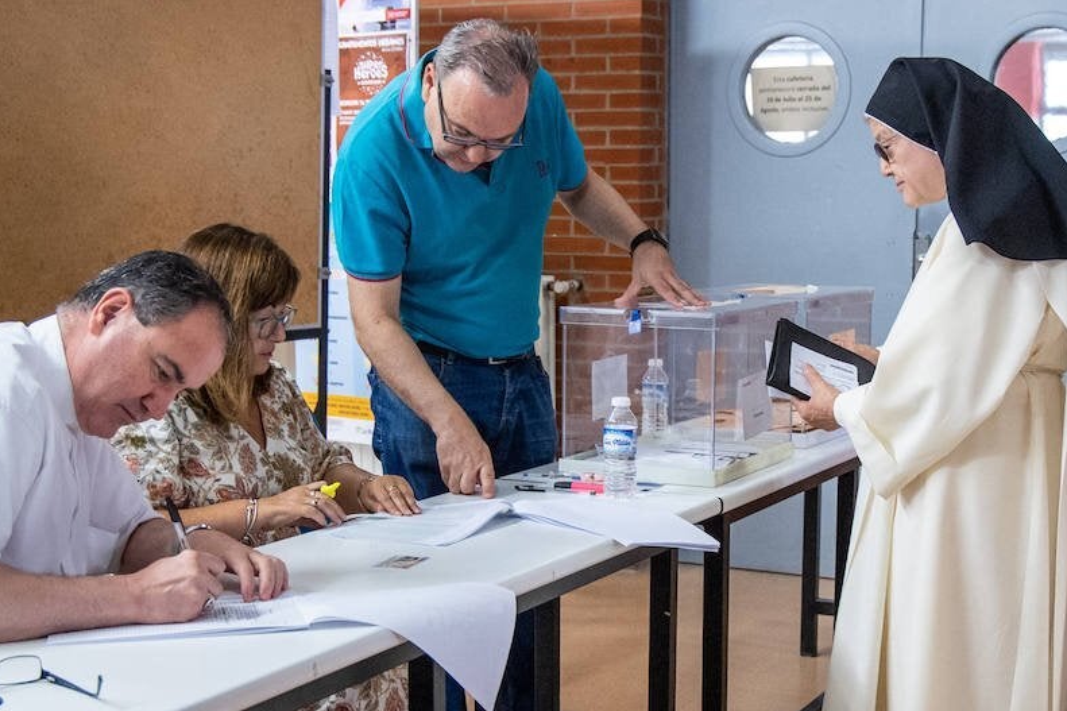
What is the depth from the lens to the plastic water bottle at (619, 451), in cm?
342.4
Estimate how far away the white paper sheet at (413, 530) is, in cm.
307.4
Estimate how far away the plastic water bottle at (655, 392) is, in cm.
385.2
